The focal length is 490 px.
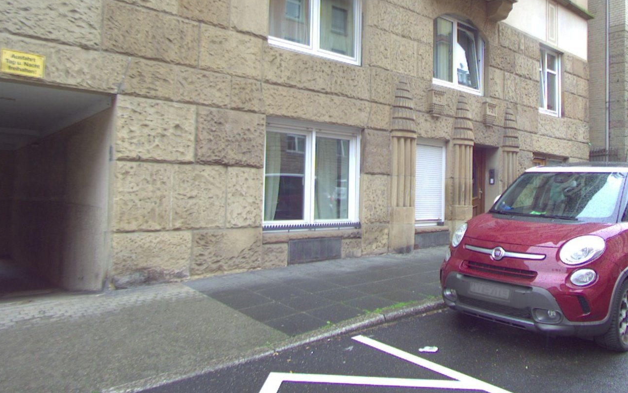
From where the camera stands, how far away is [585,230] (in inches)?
163

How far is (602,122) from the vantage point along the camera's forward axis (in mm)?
16452

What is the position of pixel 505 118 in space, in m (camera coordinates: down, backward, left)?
(-1.76, -11.10, -4.49)

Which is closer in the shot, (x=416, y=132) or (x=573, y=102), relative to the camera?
(x=416, y=132)

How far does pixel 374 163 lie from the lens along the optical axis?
8.52 meters

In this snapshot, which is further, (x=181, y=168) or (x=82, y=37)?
(x=181, y=168)

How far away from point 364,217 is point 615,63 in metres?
13.1

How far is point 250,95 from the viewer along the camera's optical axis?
702 cm

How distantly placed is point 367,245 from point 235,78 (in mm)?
3554

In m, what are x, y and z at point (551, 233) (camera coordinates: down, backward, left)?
(0.32, -4.23, -2.12)

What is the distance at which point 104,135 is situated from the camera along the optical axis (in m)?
6.44

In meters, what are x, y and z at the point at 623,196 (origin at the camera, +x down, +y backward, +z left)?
(0.01, -4.55, -3.01)

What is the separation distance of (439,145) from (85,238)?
6665mm

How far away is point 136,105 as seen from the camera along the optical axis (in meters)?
6.10

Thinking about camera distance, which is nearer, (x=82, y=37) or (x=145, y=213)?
(x=82, y=37)

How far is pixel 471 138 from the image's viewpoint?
395 inches

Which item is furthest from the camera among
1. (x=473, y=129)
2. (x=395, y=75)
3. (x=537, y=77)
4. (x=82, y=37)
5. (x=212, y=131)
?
(x=537, y=77)

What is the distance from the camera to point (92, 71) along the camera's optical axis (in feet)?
19.0

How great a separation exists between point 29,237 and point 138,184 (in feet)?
20.3

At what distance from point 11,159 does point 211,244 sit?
9475 millimetres

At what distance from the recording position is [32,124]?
9580 millimetres

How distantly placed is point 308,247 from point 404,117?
2929 millimetres

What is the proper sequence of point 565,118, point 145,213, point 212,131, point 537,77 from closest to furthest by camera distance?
point 145,213
point 212,131
point 537,77
point 565,118
